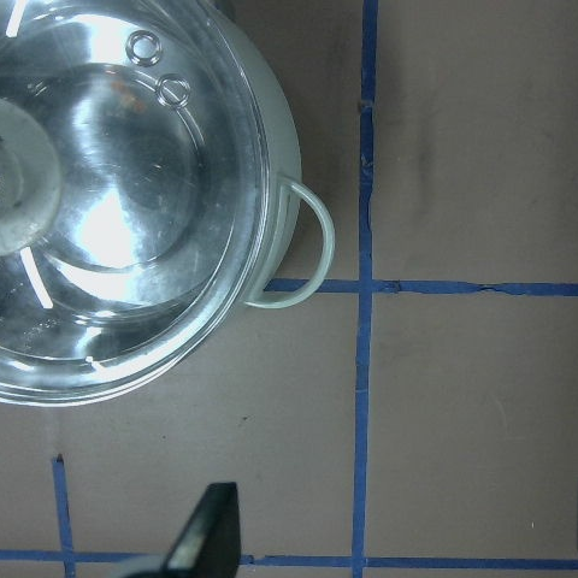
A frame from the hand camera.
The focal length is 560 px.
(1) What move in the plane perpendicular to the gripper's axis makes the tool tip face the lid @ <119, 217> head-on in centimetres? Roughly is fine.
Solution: 17 left, 8 up
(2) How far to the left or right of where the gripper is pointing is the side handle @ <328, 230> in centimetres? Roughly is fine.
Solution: 3 left
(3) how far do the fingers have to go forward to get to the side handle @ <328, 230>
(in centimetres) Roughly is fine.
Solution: 14
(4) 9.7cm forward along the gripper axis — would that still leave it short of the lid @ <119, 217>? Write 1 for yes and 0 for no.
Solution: 1
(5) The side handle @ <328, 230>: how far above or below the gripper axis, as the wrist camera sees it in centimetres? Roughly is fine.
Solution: 7 up
